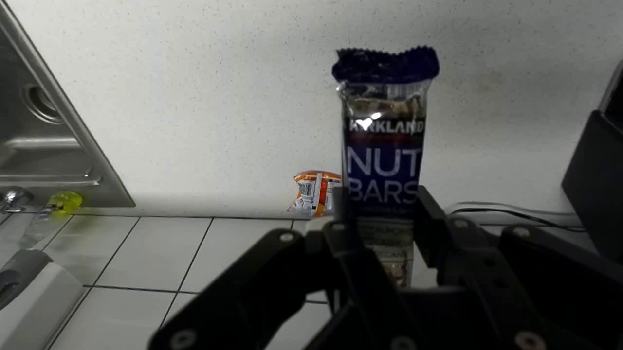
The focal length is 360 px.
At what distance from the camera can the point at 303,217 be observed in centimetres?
82.3

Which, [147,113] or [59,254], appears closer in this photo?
[147,113]

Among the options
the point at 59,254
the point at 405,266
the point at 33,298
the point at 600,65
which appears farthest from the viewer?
the point at 59,254

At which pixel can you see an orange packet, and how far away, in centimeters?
[316, 195], 71.6 centimeters

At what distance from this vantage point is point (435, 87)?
570 millimetres

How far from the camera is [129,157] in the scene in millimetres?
782

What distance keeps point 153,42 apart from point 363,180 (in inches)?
22.61

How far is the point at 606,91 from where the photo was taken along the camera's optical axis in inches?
21.01

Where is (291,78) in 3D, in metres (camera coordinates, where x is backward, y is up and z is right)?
(-0.597, 0.156, -0.039)

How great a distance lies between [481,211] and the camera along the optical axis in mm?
726

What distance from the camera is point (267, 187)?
778 millimetres

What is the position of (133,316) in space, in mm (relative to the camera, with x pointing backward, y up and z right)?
(-693, -284, -354)

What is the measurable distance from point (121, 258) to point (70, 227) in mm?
222

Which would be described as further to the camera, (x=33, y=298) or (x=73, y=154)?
(x=73, y=154)

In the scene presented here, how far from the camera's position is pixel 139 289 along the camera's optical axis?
2.420ft

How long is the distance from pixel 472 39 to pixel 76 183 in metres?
0.91

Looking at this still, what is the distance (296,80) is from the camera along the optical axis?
0.60m

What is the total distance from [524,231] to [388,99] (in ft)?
0.22
